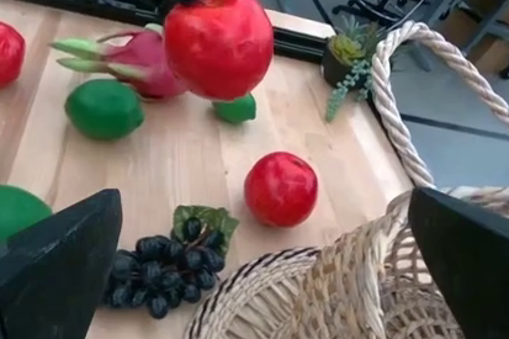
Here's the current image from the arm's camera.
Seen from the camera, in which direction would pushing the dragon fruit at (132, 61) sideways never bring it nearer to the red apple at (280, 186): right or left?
left
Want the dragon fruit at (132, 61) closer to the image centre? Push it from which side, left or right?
left
